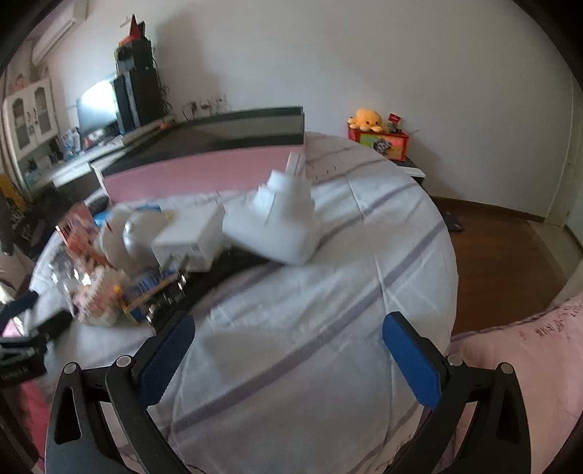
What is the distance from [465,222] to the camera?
1287 mm

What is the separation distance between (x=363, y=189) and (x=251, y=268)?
0.14m

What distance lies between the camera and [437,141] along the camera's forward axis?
44.05 inches

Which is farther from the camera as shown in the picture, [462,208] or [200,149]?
[462,208]

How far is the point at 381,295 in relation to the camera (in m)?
0.12

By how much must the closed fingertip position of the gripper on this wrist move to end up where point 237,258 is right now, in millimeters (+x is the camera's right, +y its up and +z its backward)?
(-34, 31, -18)

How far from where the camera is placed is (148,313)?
0.12m

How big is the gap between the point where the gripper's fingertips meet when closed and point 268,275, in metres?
0.03

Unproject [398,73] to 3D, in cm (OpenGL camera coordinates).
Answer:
(64.7, 102.3, -88.1)

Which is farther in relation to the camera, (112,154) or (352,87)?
(352,87)

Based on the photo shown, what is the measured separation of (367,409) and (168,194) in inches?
10.93

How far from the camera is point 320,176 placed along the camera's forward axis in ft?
0.80

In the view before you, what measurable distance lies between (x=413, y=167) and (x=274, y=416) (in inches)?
50.11

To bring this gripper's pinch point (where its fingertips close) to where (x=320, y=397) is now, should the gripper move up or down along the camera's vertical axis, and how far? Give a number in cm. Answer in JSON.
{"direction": "down", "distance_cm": 2.9}

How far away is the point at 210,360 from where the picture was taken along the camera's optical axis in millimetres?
99

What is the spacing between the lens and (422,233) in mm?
161

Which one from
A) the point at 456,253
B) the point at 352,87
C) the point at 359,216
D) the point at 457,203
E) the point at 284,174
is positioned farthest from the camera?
the point at 457,203

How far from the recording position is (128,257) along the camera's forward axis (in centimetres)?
13.8

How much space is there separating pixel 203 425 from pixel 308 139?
0.39 metres

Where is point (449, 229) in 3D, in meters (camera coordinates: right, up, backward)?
(1.090, 0.137, -1.215)

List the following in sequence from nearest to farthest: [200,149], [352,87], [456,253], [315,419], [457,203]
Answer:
[315,419], [200,149], [352,87], [456,253], [457,203]

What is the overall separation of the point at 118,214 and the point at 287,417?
18.0 centimetres

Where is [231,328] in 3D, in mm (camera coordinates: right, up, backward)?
(-30, -42, -113)

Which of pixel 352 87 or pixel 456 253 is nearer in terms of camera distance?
pixel 352 87

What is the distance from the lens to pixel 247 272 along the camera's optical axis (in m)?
0.14

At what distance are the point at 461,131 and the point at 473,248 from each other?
805mm

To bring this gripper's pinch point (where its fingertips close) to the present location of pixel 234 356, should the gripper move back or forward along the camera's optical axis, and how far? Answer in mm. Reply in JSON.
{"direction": "back", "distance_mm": 29}
